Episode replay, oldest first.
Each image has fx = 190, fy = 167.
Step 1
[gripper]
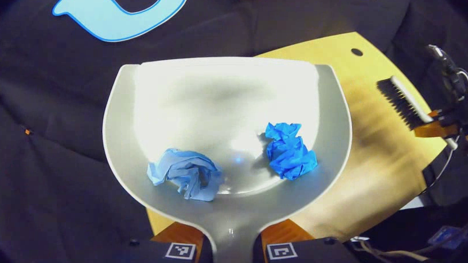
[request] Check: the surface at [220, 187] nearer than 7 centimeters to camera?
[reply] no
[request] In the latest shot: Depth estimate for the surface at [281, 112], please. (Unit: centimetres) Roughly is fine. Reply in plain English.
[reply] About 15 centimeters.
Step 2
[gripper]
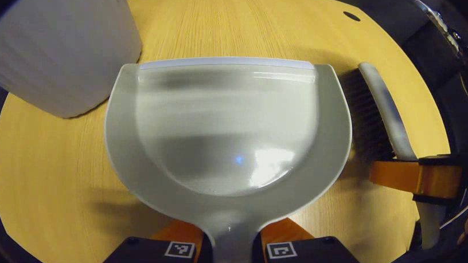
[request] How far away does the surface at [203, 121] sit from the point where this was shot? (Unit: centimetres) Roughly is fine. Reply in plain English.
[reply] Maybe 15 centimeters.
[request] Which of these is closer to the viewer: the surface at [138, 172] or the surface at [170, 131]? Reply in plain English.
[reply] The surface at [138, 172] is closer to the camera.
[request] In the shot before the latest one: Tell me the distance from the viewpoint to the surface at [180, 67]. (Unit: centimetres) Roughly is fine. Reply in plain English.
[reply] About 14 centimeters from the camera.
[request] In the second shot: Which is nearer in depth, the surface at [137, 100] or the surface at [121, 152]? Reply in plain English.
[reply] The surface at [121, 152] is the nearer one.
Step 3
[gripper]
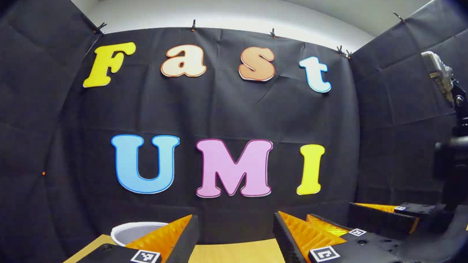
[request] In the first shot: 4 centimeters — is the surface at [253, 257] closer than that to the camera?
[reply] no
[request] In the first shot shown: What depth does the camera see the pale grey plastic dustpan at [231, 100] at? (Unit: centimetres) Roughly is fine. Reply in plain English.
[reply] 15 centimeters.
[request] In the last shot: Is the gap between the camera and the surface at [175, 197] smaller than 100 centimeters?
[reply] yes
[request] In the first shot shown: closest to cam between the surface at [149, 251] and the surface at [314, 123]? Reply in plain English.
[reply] Going with the surface at [149, 251].
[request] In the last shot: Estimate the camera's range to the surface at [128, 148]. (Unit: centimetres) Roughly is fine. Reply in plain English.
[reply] I'd say 49 centimeters.
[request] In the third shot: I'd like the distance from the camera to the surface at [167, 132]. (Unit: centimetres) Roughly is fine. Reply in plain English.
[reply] Close to 53 centimeters.
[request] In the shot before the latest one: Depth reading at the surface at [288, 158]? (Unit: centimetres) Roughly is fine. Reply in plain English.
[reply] The surface at [288, 158] sits about 14 centimeters away.
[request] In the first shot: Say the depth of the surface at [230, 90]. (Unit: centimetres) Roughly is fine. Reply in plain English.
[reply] I'd estimate 15 centimeters.
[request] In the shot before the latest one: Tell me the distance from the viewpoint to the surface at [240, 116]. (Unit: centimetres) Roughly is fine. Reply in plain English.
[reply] Looks like 15 centimeters.
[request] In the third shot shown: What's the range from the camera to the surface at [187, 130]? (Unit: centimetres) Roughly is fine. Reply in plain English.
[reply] About 54 centimeters from the camera.
